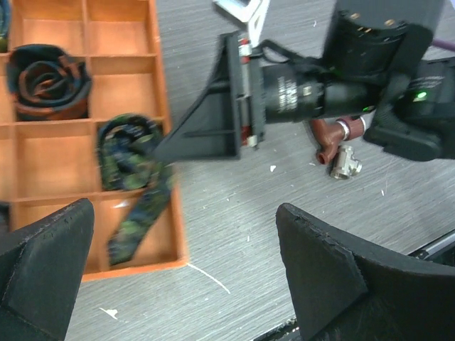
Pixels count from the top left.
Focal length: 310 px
[INFO] the reddish-brown faucet depth estimate (cm): 44.3
[INFO] the silvery tee fitting at (348,166) vs the orange tray nearer: orange tray
[INFO] breadth of the silvery tee fitting at (348,166) (cm): 3.8
